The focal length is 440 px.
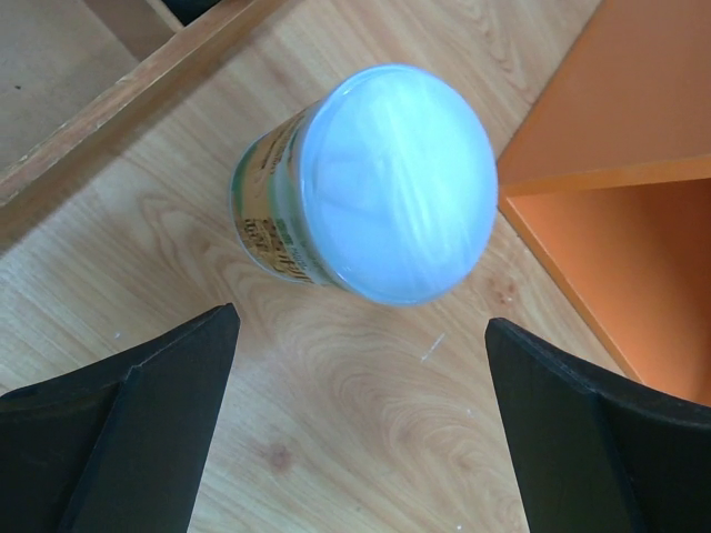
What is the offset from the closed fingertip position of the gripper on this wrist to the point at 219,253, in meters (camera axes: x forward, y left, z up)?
(0.041, 0.062, 0.026)

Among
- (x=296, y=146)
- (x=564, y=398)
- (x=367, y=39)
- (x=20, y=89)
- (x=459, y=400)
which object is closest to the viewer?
(x=564, y=398)

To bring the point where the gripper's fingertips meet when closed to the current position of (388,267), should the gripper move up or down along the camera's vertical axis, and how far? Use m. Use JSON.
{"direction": "up", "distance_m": 0.020}

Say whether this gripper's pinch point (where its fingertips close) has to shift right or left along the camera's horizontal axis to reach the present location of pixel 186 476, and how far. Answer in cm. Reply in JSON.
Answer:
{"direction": "left", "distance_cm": 4.5}

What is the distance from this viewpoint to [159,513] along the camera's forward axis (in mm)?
98

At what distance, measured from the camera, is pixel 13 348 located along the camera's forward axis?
0.510ft

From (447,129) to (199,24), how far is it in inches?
3.34

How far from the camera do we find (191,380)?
113 mm

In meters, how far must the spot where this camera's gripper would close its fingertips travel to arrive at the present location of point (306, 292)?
0.07

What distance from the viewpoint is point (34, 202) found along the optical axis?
153mm

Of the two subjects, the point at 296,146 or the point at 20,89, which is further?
the point at 20,89

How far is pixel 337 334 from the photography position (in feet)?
0.73

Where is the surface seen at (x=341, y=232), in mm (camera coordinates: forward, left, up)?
(123, 6, 11)

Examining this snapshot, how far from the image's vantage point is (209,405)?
0.13 m

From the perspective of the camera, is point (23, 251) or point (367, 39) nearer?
point (23, 251)

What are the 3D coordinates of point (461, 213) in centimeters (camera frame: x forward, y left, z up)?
(14.6, -3.3, 1.9)

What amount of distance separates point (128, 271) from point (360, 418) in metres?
0.14

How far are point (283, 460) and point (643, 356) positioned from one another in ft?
1.02

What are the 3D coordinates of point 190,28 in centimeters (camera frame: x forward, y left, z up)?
(13.4, 5.4, 7.5)

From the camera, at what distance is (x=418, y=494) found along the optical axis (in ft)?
0.84

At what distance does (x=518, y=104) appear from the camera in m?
0.28

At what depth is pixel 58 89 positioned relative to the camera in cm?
15.4

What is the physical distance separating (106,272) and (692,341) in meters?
0.47

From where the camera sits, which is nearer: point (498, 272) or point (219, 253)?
point (219, 253)

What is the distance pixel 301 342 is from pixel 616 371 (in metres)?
0.28

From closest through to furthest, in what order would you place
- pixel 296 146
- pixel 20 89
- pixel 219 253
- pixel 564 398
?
1. pixel 564 398
2. pixel 296 146
3. pixel 20 89
4. pixel 219 253

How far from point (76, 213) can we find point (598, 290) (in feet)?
1.07
